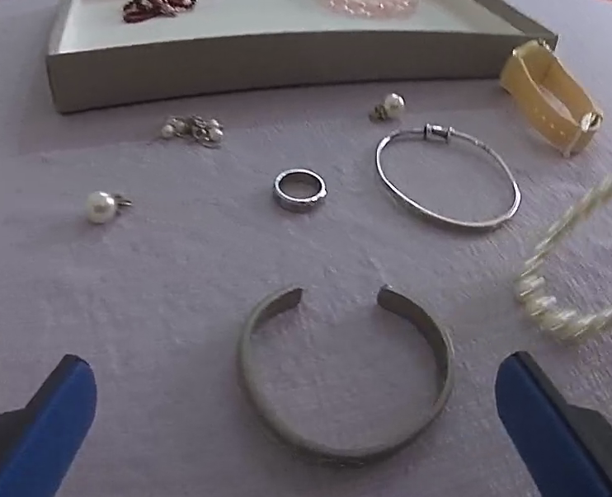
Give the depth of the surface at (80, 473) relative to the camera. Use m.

0.12 m.

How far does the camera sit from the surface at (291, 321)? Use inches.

About 7 in from the camera.

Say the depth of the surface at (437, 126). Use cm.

It's roughly 25 cm from the lens.

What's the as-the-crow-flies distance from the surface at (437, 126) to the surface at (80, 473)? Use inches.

They're about 9 in apart.

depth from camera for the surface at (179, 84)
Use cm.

Approximately 25 cm.

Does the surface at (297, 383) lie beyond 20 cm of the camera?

No.

